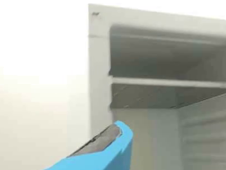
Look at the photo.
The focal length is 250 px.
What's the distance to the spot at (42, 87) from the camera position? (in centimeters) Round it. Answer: 41
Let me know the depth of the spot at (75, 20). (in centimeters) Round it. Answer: 44
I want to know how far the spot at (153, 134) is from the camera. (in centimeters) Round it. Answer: 44
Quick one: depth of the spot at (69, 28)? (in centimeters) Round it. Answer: 44
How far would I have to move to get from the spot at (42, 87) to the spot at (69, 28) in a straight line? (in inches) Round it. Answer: 4
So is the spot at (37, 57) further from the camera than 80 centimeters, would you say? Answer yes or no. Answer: no
